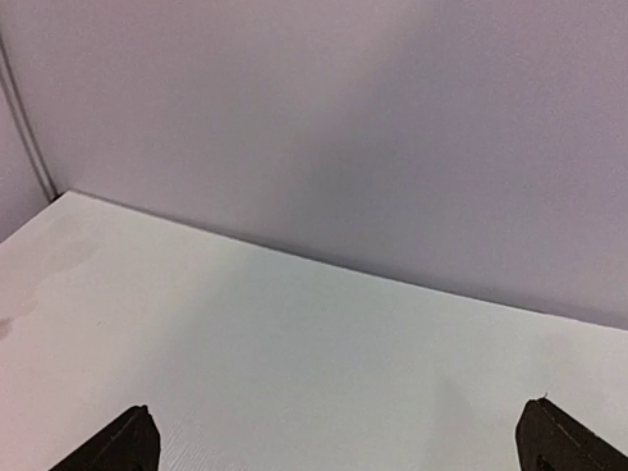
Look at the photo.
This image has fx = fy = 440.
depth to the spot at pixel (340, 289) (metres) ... 0.50
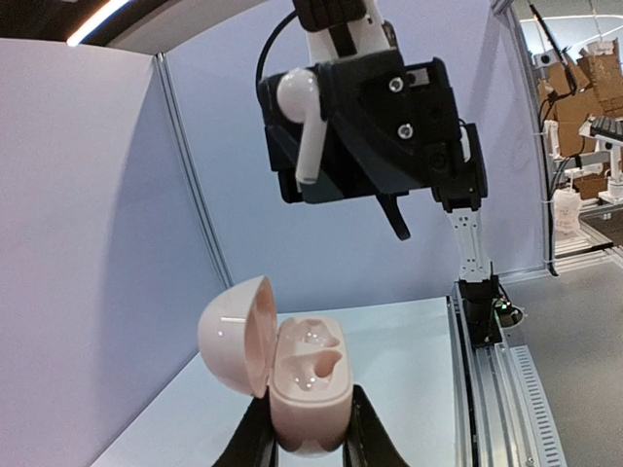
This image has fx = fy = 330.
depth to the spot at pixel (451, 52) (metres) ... 0.70
